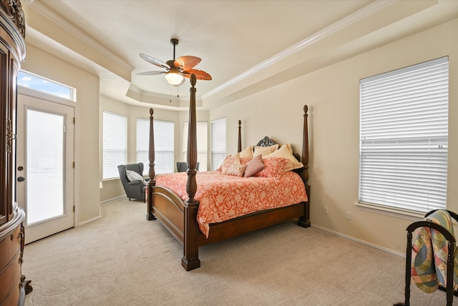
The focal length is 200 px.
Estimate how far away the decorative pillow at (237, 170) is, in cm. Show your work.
Edges: (227, 170), (244, 170)
Real span ≈ 32.1 cm
Span in the image = 244 − 227 = 17 px
Distance = focal length × real span / span in the image = 200 × 32.1 / 17 = 377.6 cm
